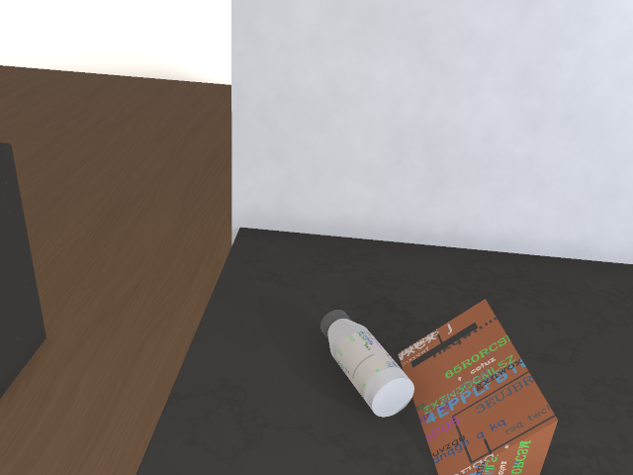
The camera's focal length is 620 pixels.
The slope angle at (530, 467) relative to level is 90 degrees.
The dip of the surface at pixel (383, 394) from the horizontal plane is 89 degrees.
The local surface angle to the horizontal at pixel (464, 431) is 40 degrees.
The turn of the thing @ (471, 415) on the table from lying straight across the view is 84 degrees.
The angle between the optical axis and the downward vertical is 62 degrees.
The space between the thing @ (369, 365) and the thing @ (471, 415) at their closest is 1.3 cm.
